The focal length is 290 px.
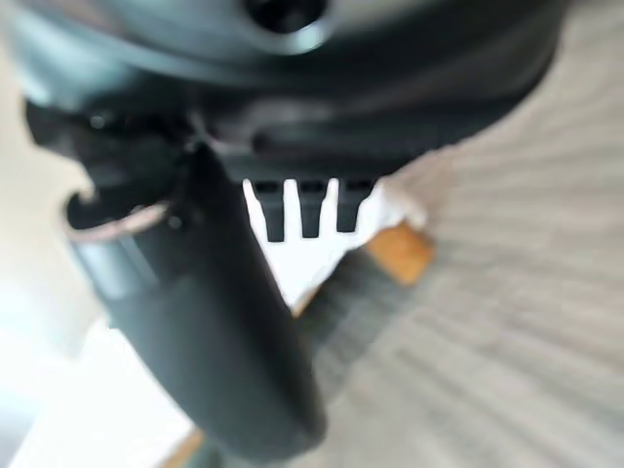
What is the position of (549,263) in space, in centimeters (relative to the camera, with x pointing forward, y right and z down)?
(76.7, 61.9, 5.2)

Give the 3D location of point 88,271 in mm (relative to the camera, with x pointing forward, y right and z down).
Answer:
(66, -50, 6)

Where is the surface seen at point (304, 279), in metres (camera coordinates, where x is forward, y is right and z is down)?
(0.873, -0.020, 0.105)

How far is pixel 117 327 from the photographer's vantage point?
0.07 m

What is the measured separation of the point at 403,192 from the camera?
91.9 cm

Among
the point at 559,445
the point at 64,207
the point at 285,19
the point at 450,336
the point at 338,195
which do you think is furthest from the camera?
the point at 450,336

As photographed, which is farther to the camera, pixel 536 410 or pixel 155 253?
pixel 536 410

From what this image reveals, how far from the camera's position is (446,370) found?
31.72 inches

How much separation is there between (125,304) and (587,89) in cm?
146.1

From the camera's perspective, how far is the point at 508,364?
0.70m

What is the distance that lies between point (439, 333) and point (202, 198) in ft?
3.15

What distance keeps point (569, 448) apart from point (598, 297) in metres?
0.32

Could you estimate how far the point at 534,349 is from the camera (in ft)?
2.22

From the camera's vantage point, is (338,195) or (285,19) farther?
(338,195)

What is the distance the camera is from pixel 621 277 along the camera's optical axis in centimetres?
62.6

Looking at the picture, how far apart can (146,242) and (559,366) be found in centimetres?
83.1

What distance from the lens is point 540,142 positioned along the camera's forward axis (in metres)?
1.03

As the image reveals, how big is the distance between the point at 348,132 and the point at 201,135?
3.1 centimetres

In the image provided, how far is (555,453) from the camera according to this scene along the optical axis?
1.784ft

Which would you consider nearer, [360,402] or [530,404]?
[530,404]

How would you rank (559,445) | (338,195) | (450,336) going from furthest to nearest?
(450,336) → (559,445) → (338,195)

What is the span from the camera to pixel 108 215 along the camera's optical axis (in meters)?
0.06

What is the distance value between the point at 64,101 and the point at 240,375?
0.07 meters
